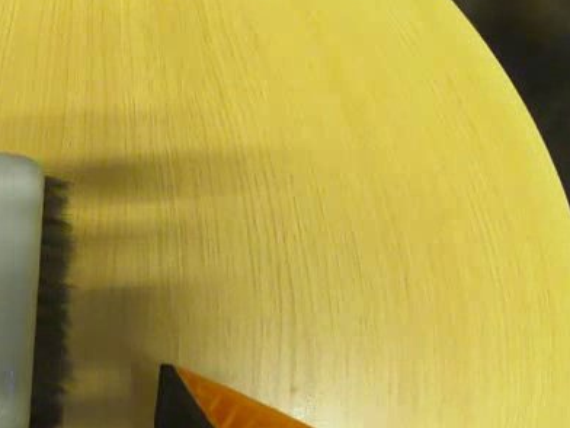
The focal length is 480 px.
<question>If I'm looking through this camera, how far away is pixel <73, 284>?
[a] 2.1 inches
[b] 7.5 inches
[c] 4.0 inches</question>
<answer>b</answer>
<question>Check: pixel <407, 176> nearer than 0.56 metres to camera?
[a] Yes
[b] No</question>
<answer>a</answer>
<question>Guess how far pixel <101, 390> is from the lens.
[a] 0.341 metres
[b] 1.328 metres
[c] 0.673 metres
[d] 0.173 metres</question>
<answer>d</answer>
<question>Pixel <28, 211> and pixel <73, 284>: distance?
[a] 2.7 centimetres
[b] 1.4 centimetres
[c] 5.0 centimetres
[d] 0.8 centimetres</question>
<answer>c</answer>
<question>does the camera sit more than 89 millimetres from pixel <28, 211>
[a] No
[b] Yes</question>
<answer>b</answer>
